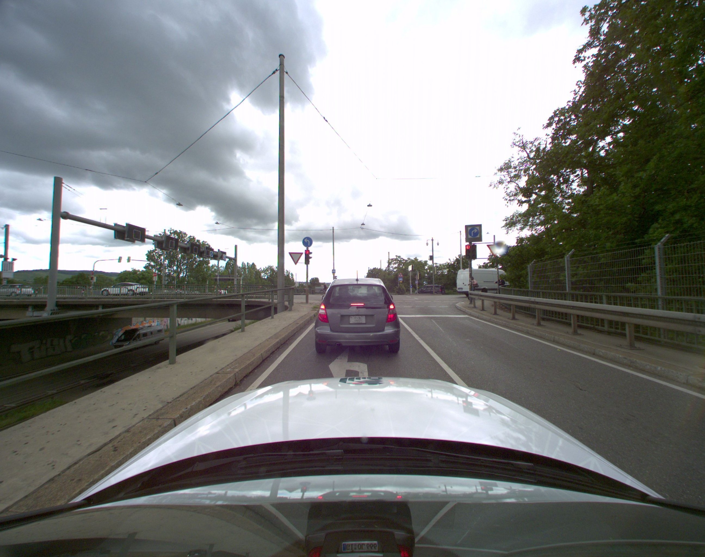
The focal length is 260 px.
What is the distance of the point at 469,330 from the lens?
7.77 m

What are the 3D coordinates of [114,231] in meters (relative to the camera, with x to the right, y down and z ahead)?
(-19.21, -3.57, 20.86)

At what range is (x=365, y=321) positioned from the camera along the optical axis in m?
5.13

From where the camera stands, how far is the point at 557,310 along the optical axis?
6972 millimetres

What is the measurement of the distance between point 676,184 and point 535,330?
5965mm

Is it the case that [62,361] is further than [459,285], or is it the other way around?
[62,361]

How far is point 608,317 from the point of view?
18.2 ft

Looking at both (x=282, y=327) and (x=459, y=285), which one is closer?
(x=282, y=327)

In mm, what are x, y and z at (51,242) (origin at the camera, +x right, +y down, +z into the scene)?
(-19248, -2149, 16602)

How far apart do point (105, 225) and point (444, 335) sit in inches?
1005

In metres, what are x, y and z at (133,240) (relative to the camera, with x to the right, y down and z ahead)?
(-18.88, -3.03, 22.20)

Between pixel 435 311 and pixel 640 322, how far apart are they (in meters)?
7.74

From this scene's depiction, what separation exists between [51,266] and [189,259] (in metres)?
64.6

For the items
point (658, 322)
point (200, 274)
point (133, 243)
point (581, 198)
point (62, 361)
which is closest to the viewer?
point (658, 322)

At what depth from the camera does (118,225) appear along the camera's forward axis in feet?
71.1

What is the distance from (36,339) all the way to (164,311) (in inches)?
895

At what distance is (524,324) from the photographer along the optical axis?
26.0 feet

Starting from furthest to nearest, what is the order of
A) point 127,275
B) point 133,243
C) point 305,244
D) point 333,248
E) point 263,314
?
point 127,275 → point 333,248 → point 133,243 → point 263,314 → point 305,244

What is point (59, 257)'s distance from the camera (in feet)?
55.2

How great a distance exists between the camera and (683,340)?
490 centimetres

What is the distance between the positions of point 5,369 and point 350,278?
130ft

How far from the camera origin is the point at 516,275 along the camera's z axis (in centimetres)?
1459

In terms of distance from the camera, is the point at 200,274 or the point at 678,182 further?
the point at 200,274
